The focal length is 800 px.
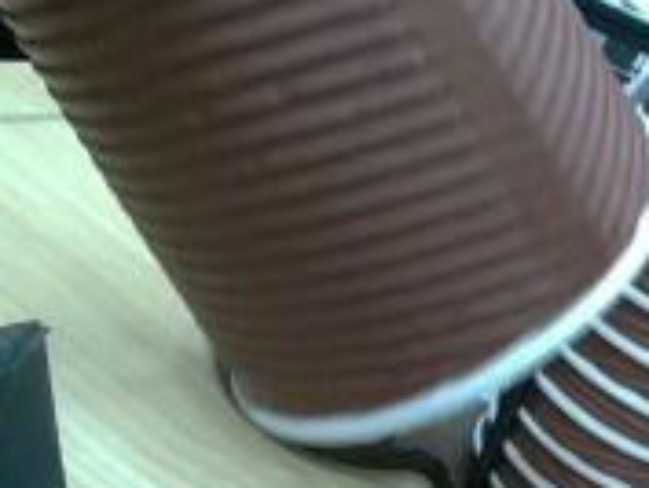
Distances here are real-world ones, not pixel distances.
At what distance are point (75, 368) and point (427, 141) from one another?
0.219m

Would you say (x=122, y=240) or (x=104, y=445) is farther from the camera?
(x=122, y=240)

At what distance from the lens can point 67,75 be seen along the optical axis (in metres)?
0.105

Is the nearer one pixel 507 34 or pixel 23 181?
pixel 507 34

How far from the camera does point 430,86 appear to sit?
8.7cm

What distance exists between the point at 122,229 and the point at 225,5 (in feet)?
1.006

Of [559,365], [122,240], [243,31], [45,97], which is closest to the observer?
[243,31]

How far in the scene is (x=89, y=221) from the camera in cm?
37.4

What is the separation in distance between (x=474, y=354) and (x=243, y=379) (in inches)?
1.49

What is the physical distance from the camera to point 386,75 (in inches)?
3.39

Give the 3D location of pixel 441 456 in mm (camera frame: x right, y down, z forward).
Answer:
(43, 78, 284)

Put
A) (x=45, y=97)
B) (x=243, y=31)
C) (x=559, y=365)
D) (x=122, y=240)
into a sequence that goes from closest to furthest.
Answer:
(x=243, y=31)
(x=559, y=365)
(x=122, y=240)
(x=45, y=97)

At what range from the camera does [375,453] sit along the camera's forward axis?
28.0 cm

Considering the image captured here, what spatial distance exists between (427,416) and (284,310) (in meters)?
0.023

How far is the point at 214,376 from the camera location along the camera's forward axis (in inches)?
11.83

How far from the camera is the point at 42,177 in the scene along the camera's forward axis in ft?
1.299

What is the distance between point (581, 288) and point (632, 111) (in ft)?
0.098

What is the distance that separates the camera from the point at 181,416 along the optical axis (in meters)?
0.274

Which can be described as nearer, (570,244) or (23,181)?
(570,244)

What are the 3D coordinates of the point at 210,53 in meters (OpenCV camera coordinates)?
(-0.011, -0.019, 0.085)

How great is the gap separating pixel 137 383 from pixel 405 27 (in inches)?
8.75

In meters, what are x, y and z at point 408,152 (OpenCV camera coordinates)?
(0.009, -0.010, 0.088)

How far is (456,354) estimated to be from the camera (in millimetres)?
96
